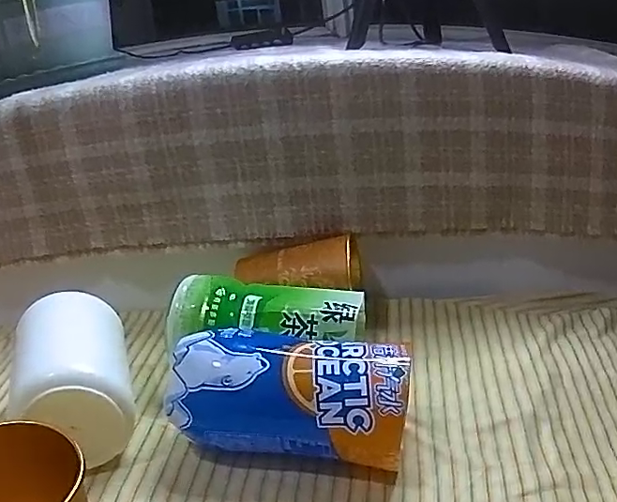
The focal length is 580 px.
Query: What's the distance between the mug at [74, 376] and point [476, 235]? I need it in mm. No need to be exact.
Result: 309 mm
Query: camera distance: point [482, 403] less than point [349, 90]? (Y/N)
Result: Y
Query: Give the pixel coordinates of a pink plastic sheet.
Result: not in the image
